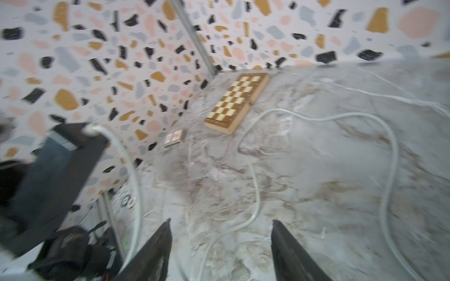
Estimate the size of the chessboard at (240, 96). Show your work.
True span ≈ 24.2 cm
Opposite edges: (216, 129), (257, 73)
Span in pixels = sqrt((257 - 216)^2 + (129 - 73)^2) = 69 px
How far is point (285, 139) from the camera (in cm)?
37.9
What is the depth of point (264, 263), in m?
0.261
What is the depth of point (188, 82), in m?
0.790
